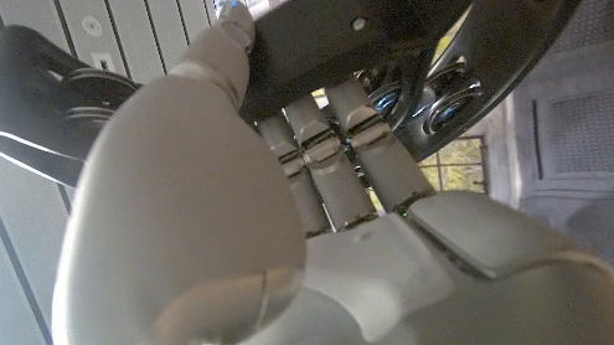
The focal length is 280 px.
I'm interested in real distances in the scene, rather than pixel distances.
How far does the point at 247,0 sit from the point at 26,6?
0.947m

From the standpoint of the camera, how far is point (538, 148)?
507mm

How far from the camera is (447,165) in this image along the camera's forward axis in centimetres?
58.8

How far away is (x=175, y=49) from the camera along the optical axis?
4.715 feet

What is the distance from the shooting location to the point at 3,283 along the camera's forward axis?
847mm

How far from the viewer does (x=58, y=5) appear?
0.994 m

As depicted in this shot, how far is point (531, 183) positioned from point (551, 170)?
3.1cm

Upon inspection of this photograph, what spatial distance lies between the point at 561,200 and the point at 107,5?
1646mm

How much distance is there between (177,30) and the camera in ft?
4.746

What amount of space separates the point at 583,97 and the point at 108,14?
158.8 cm

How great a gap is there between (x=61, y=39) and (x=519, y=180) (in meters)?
1.521

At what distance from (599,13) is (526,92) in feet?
0.367

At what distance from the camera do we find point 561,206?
500 mm

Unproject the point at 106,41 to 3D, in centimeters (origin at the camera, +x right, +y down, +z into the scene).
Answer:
(-91.2, -54.5, 113.9)

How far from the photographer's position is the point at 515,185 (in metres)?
0.535

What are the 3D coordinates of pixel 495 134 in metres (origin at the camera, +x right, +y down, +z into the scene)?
(0.324, -0.061, 0.528)

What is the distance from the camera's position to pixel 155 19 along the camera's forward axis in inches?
53.04

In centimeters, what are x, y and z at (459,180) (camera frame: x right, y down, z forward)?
(29.6, 1.4, 58.9)
